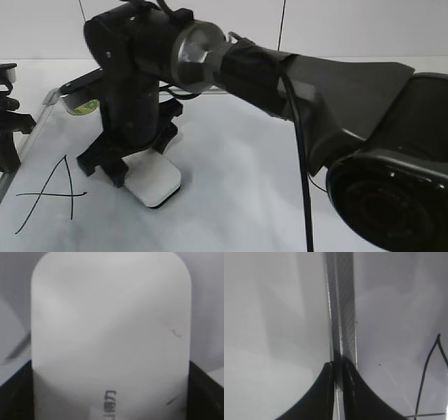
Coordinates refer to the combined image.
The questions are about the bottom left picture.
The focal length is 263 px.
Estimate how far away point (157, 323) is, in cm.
9.9
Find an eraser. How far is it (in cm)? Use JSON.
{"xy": [110, 337], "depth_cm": 10.0}
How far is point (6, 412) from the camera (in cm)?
7.7
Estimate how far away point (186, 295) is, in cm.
9.9
